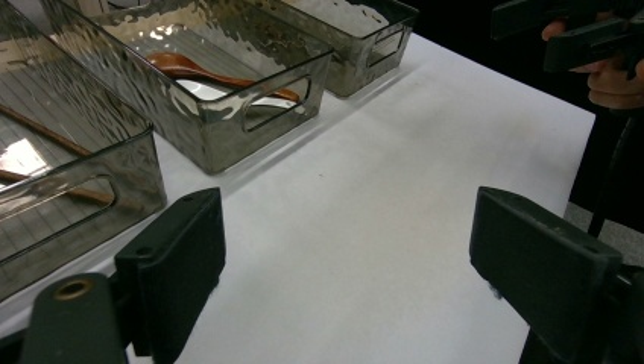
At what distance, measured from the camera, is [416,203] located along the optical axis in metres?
0.304

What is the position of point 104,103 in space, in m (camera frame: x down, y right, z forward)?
(-0.057, -0.159, 0.238)

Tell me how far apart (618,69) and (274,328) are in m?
0.329

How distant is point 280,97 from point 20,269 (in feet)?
0.834

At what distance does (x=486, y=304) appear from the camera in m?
0.247

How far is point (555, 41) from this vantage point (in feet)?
0.671

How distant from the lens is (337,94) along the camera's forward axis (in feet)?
1.303

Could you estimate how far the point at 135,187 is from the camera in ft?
0.711

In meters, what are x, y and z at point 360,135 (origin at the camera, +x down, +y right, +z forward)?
(-0.051, 0.042, 0.357)

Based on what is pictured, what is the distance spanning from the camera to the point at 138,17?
40.2 centimetres

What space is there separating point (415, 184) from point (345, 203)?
80 mm

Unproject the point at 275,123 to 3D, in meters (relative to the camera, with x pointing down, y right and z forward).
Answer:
(-0.055, -0.043, 0.307)

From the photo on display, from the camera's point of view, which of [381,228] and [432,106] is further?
[432,106]

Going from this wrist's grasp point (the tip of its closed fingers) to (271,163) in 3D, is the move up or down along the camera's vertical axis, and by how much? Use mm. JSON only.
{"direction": "up", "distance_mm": 26}

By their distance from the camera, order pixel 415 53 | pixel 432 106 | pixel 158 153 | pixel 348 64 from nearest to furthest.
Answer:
pixel 158 153 < pixel 348 64 < pixel 432 106 < pixel 415 53

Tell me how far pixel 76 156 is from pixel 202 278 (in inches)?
10.02

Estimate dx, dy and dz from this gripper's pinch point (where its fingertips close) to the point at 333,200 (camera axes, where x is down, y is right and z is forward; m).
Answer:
(0.009, 0.001, 0.175)

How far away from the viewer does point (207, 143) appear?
10.02 inches

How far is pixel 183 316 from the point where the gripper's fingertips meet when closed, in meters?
0.061

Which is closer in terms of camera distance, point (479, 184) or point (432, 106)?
point (479, 184)

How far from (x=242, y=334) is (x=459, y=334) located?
14.7 centimetres

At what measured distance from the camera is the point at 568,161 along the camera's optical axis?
39.7 centimetres

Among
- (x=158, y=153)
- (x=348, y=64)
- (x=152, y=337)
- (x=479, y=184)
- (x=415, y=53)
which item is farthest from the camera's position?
(x=415, y=53)

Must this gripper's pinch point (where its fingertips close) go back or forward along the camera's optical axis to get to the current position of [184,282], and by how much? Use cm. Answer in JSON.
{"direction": "back", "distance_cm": 3.8}

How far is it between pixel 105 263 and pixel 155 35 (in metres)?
0.322

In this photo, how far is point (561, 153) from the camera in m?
0.405

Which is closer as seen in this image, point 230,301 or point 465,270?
point 230,301
